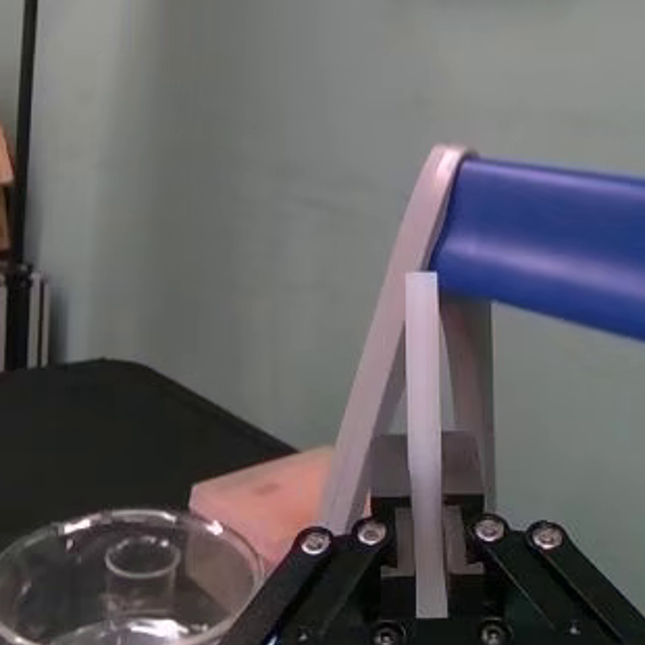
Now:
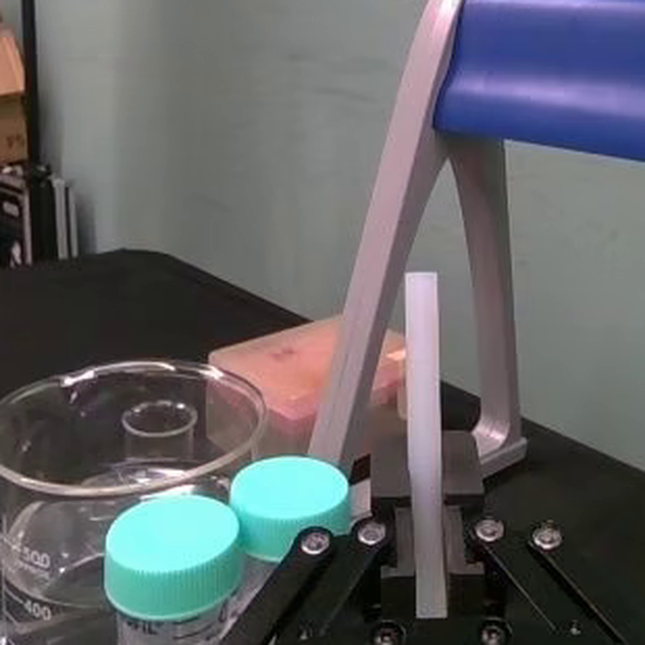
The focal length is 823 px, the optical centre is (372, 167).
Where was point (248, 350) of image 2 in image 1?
[231, 484]
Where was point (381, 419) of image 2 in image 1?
hidden
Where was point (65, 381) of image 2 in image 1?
[64, 529]
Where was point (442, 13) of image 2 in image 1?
[438, 175]
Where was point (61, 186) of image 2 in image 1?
[37, 280]
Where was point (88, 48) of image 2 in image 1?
[76, 145]
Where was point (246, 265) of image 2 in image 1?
[221, 373]
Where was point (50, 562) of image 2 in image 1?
out of view
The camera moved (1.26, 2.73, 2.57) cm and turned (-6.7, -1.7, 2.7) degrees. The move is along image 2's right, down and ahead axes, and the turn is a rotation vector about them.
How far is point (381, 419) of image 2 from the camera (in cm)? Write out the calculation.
In image 1: hidden, so can't triangulate
Depth by eye ≈ 48.9 cm
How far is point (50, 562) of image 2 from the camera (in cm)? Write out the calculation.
In image 1: out of view, so can't triangulate
Depth by eye ≈ 23.9 cm
